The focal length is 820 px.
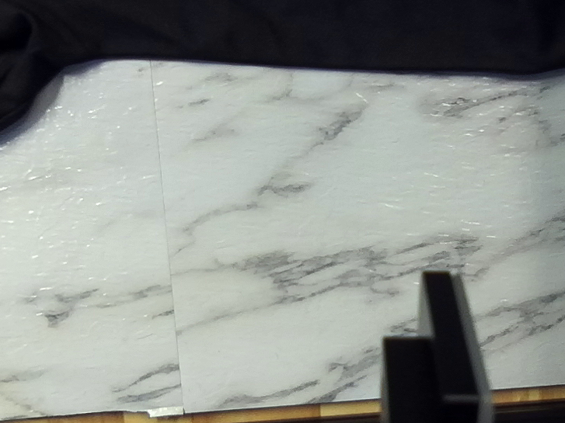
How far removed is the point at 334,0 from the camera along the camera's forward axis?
532 millimetres

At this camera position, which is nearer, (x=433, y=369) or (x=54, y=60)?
(x=433, y=369)

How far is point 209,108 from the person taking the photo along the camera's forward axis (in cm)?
53.9

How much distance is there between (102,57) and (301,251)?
17.7 cm

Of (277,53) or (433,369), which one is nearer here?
(433,369)

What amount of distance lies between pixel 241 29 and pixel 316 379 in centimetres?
23.5

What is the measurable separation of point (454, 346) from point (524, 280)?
0.454 m

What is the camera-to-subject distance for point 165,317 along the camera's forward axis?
552mm

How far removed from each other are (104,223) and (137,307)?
6.0 centimetres

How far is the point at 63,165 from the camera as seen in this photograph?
546 mm

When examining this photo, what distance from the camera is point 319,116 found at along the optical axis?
538 mm

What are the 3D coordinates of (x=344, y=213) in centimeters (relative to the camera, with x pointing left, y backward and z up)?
(-4.2, -54.3, -0.1)

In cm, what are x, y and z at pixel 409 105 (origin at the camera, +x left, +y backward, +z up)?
(-8.3, -53.5, 6.8)

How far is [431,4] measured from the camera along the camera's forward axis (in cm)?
52.9

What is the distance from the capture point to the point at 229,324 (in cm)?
55.1

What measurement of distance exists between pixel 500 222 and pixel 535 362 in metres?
0.101

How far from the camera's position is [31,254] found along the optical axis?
55.1 cm

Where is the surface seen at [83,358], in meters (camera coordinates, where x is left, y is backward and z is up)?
(0.132, -0.556, -0.099)

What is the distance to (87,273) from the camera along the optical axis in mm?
551

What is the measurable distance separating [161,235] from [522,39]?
0.266m

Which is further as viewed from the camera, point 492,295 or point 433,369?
point 492,295
